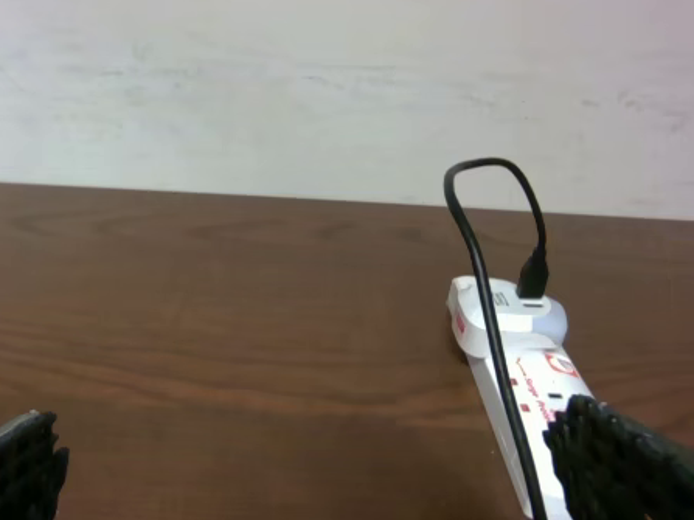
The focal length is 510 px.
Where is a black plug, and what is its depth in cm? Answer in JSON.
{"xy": [533, 281], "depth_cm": 33.7}
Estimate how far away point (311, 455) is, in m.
0.290
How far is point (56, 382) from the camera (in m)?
0.335
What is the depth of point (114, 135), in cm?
59.3
